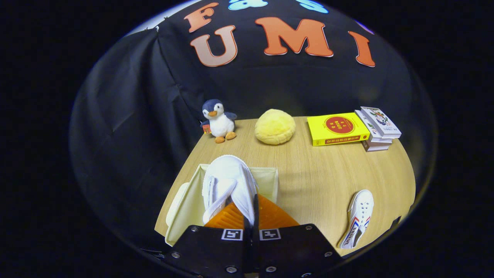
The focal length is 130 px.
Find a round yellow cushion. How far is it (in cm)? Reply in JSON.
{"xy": [274, 126], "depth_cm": 46.4}
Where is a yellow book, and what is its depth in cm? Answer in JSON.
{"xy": [337, 128], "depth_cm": 44.5}
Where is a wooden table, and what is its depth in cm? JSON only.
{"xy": [316, 173], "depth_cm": 37.9}
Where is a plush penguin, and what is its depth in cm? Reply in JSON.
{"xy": [218, 120], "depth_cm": 56.3}
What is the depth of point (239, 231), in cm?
6.6
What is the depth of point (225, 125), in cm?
58.1
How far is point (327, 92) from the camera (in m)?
0.564
